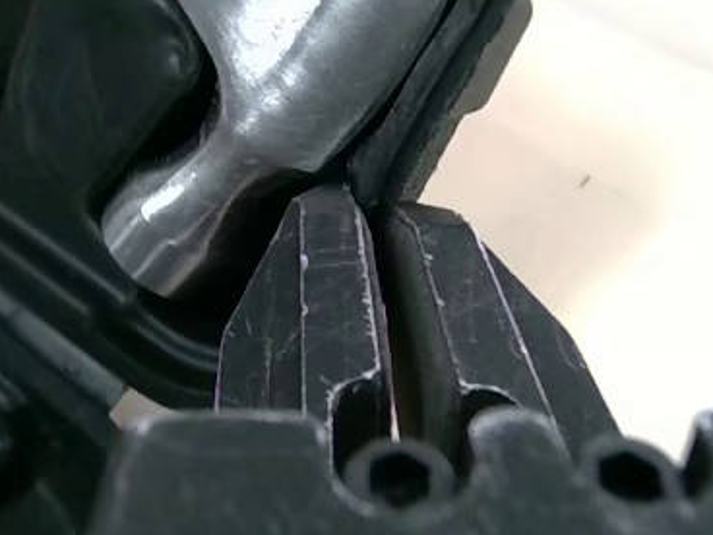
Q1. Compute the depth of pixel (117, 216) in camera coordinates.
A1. ~10.8 centimetres

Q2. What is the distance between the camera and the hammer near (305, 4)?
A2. ~9.4 centimetres

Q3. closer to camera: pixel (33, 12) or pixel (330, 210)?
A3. pixel (330, 210)

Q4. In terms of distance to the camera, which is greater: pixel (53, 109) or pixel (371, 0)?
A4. pixel (53, 109)

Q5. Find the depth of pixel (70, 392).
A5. ~10.4 centimetres

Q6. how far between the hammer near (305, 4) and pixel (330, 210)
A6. ~3.1 centimetres

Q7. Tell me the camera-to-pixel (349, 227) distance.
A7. ~7.4 centimetres

